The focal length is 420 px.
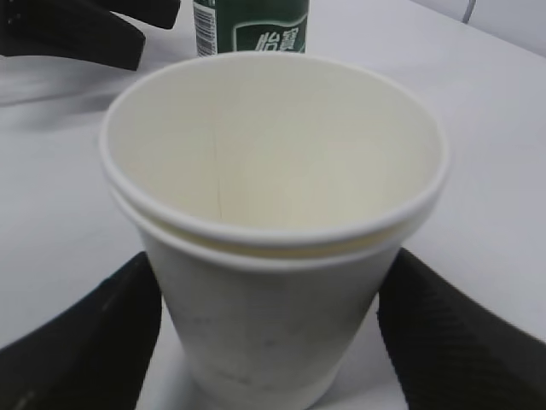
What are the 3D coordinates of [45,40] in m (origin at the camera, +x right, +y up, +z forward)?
(-0.130, 0.084, 0.239)

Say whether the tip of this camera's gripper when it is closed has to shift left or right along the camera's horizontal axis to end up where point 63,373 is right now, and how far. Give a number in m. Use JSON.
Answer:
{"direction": "left", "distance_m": 0.032}

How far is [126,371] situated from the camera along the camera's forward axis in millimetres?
95

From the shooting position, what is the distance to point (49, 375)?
65mm

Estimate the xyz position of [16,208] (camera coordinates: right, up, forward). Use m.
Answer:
(-0.124, -0.009, 0.203)

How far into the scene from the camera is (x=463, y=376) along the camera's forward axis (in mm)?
74

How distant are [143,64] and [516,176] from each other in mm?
283

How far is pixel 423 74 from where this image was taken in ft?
1.151

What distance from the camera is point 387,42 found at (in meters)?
0.413

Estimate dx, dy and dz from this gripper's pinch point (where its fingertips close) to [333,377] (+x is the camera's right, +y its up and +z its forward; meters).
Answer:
(0.020, -0.034, 0.012)

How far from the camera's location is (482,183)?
0.756 ft

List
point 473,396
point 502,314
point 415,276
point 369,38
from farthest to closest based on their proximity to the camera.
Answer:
point 369,38 > point 502,314 > point 415,276 > point 473,396

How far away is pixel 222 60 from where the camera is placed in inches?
4.45

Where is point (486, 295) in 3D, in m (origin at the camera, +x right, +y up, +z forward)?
(0.084, -0.042, 0.168)

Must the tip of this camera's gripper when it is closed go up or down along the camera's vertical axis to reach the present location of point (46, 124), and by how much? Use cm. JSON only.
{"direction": "up", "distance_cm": 6.7}

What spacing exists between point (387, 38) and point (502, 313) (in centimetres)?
32.9

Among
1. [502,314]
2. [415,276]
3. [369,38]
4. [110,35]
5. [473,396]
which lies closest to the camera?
[473,396]

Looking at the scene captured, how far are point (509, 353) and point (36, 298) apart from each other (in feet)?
0.521

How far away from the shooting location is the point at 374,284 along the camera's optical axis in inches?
3.77

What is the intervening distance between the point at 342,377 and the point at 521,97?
0.278m

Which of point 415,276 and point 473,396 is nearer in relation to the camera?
point 473,396

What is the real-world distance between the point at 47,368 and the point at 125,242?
4.83 inches

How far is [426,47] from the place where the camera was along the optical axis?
405mm

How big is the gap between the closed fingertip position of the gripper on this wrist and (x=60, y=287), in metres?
0.095

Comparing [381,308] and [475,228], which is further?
[475,228]

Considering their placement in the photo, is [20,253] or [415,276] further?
[20,253]

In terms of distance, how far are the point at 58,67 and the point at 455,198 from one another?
312mm
